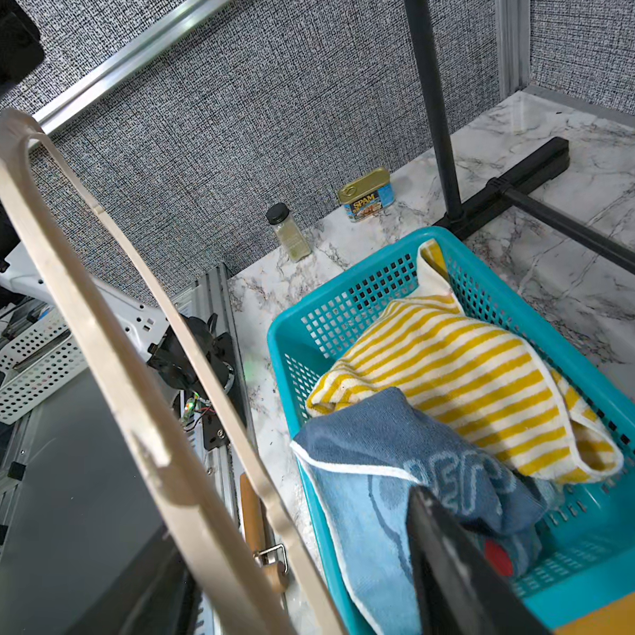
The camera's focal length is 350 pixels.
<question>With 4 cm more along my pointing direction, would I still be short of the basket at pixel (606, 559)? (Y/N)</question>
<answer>Y</answer>
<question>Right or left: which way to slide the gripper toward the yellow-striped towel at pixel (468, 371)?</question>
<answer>Should be right.</answer>
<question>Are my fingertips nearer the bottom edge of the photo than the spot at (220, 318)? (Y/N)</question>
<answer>Y.</answer>
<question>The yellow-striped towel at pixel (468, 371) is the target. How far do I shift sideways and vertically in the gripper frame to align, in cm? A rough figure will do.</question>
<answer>It's 15 cm right and 12 cm down in the gripper's frame.</answer>
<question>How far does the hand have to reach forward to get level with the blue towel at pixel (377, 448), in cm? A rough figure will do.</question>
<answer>Something like 14 cm.</answer>
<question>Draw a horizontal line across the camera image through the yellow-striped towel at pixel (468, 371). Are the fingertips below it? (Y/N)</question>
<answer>Y.</answer>
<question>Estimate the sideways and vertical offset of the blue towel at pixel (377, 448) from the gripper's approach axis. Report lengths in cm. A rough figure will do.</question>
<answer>The alignment correction needed for the blue towel at pixel (377, 448) in the gripper frame is 5 cm right and 13 cm down.</answer>
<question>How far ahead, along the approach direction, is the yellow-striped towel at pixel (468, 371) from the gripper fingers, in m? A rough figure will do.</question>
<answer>Approx. 0.22 m.</answer>
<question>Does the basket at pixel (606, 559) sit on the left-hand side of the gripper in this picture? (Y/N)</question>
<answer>N</answer>
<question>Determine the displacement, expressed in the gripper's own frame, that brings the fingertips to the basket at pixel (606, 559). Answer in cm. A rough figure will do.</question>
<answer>Using the gripper's own axes, the move from the fingertips to the basket at pixel (606, 559) is 19 cm right, 15 cm down and 7 cm forward.</answer>
